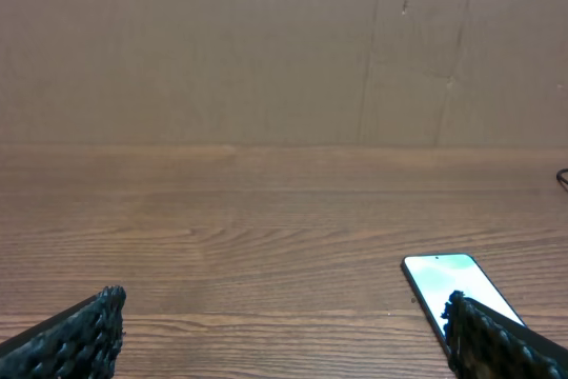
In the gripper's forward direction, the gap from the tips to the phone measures 19.4 centimetres.
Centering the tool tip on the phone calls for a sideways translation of 15.0 centimetres right.
